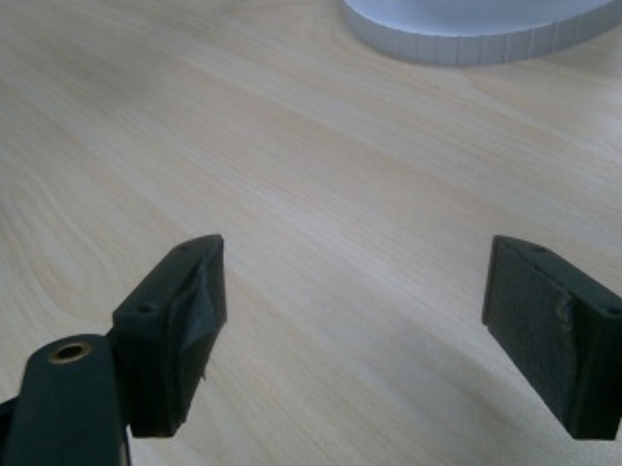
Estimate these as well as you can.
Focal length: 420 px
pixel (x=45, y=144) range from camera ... 0.256 m
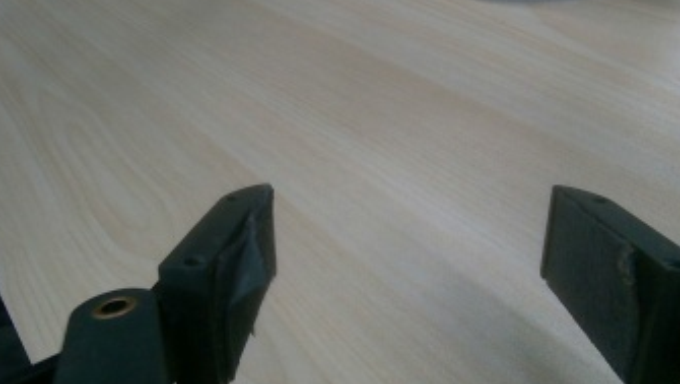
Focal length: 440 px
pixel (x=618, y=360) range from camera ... 0.075 m
